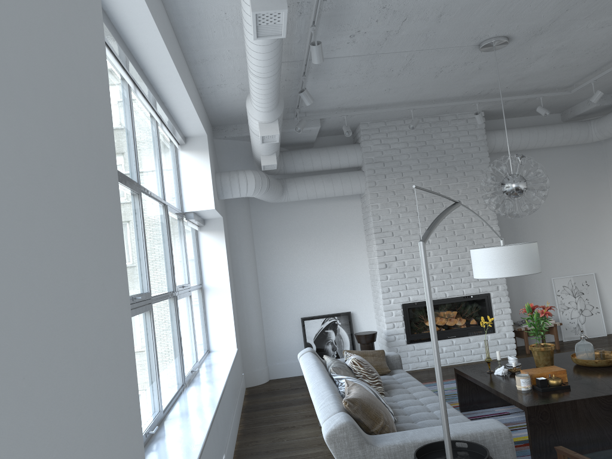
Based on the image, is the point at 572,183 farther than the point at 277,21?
Yes

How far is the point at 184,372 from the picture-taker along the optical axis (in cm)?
443

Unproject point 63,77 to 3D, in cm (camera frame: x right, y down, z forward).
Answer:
(-63, -39, 137)

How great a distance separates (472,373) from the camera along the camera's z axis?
451 centimetres

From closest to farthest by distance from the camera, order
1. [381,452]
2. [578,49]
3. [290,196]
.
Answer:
[381,452] → [578,49] → [290,196]

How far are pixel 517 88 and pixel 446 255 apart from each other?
7.17ft

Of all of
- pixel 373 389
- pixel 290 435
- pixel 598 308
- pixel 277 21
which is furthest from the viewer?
pixel 598 308

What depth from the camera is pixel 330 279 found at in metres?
7.28

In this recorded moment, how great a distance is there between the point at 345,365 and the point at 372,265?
2974 millimetres

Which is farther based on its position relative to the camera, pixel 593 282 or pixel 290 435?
pixel 593 282

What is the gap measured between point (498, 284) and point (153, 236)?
17.1 m

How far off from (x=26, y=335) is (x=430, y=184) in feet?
20.7

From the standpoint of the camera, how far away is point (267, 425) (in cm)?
508

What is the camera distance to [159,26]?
3076 millimetres

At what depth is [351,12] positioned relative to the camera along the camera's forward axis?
3.74 meters

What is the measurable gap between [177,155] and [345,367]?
9.08 feet

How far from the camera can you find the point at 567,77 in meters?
5.94

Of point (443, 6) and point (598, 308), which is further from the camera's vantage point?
point (598, 308)

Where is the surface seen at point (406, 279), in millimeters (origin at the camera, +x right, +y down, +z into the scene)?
(1276, 636, 6757)

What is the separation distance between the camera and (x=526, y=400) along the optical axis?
360cm

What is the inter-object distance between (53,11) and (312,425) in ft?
14.3

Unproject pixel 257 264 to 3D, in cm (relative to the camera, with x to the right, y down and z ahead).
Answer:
(-66, 48, 723)

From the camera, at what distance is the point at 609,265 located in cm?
758
